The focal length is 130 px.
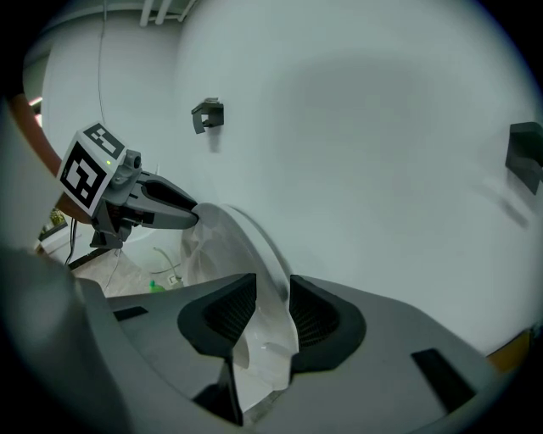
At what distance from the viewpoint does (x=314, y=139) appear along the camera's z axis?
0.313 metres

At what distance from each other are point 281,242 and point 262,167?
0.317 m

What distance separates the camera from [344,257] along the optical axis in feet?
1.233

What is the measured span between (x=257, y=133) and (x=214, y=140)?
347 millimetres

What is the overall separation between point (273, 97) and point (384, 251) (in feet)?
1.866

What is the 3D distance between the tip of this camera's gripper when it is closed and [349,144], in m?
0.330

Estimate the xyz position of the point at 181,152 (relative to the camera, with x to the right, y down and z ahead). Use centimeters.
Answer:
(-81.9, -54.9, 95.4)

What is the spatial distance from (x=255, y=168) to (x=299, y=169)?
0.195m

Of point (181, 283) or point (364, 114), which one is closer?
point (364, 114)

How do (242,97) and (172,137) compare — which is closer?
(242,97)

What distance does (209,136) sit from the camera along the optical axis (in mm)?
643

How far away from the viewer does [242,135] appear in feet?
1.569

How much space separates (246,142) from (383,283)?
0.706m

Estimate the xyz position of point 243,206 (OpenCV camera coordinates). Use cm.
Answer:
(-14.7, -3.4, 64.0)

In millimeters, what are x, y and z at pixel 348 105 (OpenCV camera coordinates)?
(178, -254, 224)

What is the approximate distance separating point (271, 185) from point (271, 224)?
0.171m

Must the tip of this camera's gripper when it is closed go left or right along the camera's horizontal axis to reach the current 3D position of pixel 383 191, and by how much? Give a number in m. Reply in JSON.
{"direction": "right", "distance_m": 0.267}

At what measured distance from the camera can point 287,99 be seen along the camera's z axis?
1.012 ft

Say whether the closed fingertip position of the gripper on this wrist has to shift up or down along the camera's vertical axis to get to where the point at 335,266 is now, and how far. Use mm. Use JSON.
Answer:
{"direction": "down", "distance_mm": 136}

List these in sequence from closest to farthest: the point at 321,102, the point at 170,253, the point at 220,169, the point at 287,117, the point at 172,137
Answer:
the point at 321,102 → the point at 287,117 → the point at 220,169 → the point at 170,253 → the point at 172,137

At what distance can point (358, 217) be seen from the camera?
30.9cm

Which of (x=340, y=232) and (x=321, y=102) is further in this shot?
(x=340, y=232)

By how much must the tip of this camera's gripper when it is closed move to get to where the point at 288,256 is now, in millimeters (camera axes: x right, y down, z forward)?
(74, 140, 446)

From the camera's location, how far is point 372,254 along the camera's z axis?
0.309 metres

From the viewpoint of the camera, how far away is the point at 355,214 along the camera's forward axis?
1.022 feet

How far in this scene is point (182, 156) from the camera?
0.967 meters

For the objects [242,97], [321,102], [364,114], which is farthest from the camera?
[242,97]
